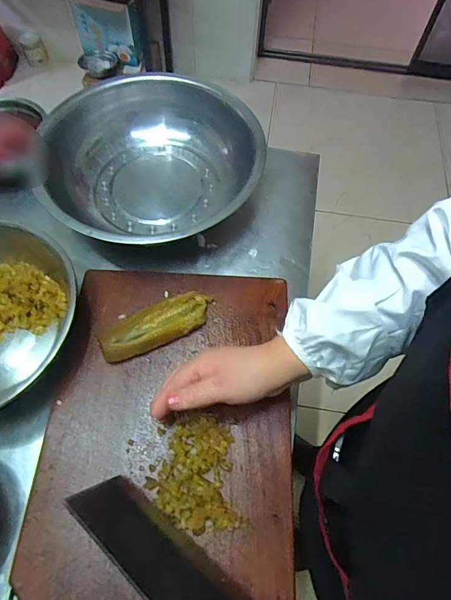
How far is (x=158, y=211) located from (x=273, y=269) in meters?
0.21

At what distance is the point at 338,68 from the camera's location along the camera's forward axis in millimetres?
1913

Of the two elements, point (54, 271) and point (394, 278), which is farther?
point (54, 271)

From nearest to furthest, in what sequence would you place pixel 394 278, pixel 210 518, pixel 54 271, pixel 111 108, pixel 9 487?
pixel 394 278 → pixel 210 518 → pixel 9 487 → pixel 54 271 → pixel 111 108

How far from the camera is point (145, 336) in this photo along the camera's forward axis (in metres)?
0.48

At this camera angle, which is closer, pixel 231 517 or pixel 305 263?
pixel 231 517

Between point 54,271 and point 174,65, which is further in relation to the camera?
point 174,65

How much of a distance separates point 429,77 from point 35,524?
7.868 ft

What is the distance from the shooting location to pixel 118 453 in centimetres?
44.2

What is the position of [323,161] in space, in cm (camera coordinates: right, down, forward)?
(46.7, -65.9, 184.1)

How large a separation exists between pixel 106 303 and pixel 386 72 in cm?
208.5

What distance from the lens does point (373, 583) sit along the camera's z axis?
344 millimetres

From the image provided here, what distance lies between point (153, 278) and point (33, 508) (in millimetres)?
286

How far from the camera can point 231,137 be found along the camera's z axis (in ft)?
2.02

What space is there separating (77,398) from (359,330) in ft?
1.06

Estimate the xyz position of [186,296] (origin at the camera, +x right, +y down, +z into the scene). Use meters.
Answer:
(-0.050, -0.005, 0.506)

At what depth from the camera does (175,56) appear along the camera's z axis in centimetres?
177.9

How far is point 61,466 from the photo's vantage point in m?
0.43

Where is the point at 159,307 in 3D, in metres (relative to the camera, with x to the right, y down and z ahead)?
(-0.083, 0.009, 0.496)

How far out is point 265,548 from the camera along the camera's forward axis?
0.40 m

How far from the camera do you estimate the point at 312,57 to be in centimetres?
197.9

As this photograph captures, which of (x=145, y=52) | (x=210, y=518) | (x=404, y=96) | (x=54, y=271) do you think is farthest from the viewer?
(x=404, y=96)

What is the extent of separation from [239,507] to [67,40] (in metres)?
2.22
